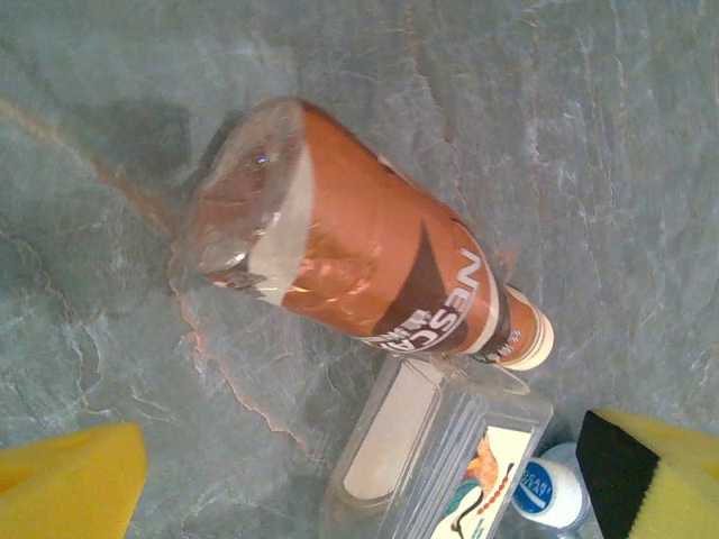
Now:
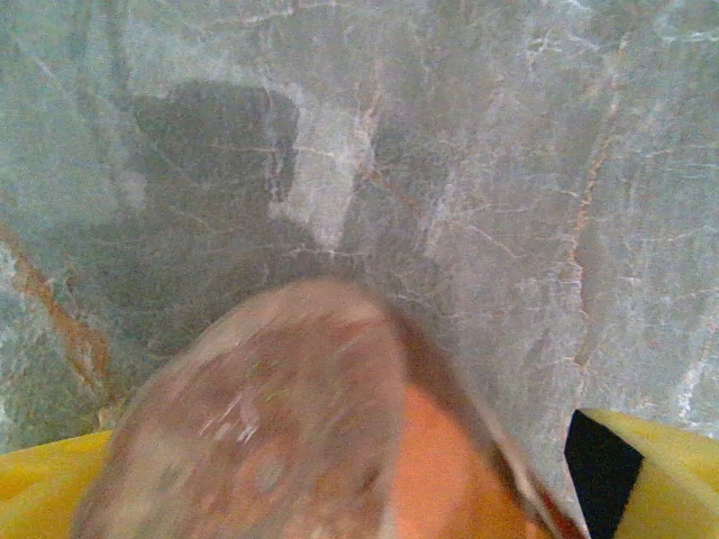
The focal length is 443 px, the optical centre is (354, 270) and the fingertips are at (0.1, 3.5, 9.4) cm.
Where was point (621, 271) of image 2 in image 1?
[453, 72]
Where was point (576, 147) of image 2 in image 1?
out of view
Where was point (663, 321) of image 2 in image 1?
[495, 97]
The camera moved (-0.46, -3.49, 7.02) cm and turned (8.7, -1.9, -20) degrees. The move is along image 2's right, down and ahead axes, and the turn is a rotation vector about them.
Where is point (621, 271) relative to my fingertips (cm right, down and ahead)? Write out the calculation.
Same point in image 1: (453, 72)
Lens distortion: small
Corrected for the turn = (453, 72) rotated by (-8.7, 1.9, 20) degrees = (512, 191)
Shift in x = 512 - 621 = -109 px
Pixels from centre = 512 - 354 = 158 px
Depth = (focal length * move right - pixels from centre * move ahead) / shift = (443 * (-0.46) - 158 * 7.02) / (-109) = (-203.78 - 1109.16) / (-109) = -1312.94 / (-109) = 12.0 cm
Right of the camera = (x - centre x) * depth / focal length = (621 - 354) * 12.0 / 443 = 7.2 cm
Down from the camera = (y - centre y) * depth / focal length = (271 - 270) * 12.0 / 443 = 0.0 cm
Offset = (right, down, depth) - fingertips = (7.2, 0.0, 12.0) - (0.1, 3.5, 9.4) = (7.1, -3.5, 2.6) cm
If I closed now, would that point be between the fingertips? no
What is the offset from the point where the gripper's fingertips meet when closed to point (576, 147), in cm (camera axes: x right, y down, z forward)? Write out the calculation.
Same point in image 1: out of view, so can't triangulate
Estimated depth ≈ 10.6 cm
Right of the camera = (x - centre x) * depth / focal length = (576 - 354) * 10.6 / 443 = 5.3 cm
Down from the camera = (y - centre y) * depth / focal length = (147 - 270) * 10.6 / 443 = -2.9 cm
Offset = (right, down, depth) - fingertips = (5.3, -2.9, 10.6) - (0.1, 3.5, 9.4) = (5.2, -6.4, 1.2) cm
If I closed now, would that point be between the fingertips? no
